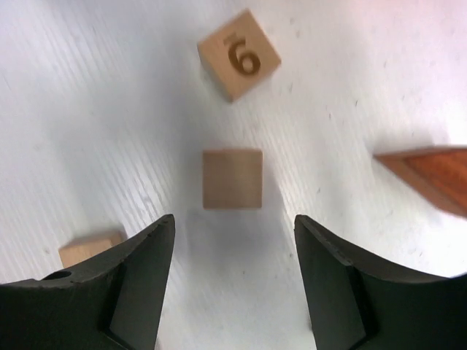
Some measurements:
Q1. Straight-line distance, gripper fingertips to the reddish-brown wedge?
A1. 4.1 inches

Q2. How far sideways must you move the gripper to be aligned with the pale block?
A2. Left by 3.2 inches

